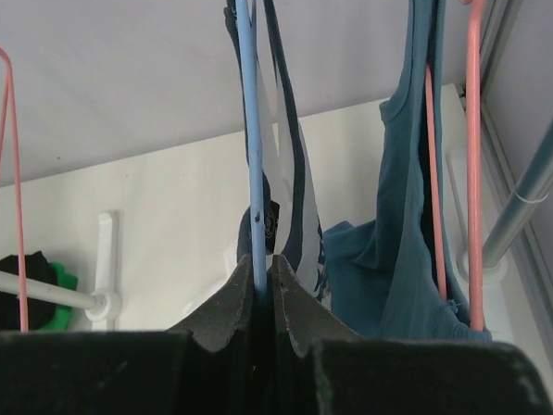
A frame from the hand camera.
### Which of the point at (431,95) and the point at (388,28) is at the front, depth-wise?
the point at (431,95)

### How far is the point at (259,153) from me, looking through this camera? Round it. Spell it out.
four inches

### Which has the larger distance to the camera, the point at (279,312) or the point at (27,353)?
the point at (279,312)

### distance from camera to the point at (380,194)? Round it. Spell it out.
eighteen inches

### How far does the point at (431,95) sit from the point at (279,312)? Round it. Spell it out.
nine inches

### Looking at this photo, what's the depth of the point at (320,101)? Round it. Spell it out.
twenty-seven inches

